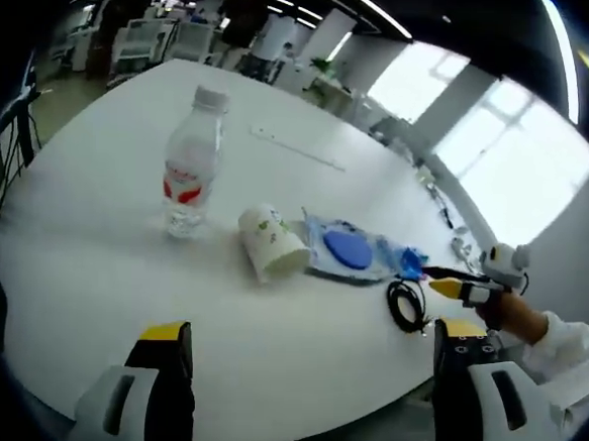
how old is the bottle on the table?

Can't tell its age from a photo.

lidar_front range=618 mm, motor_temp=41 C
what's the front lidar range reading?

The front lidar reads 618 mm.

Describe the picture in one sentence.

A wide-angle view over a white table in an office, with a clear bottle, a tipped-over paper cup, a blue packet and a coiled black cable on it, and gripper parts in the foreground and at the right.

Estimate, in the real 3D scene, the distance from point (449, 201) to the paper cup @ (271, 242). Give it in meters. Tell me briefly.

roughly 1.961 metres

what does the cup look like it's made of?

It looks like paper.

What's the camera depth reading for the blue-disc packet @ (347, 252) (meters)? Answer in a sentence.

The blue-disc packet @ (347, 252) sits about 0.350 metres away.

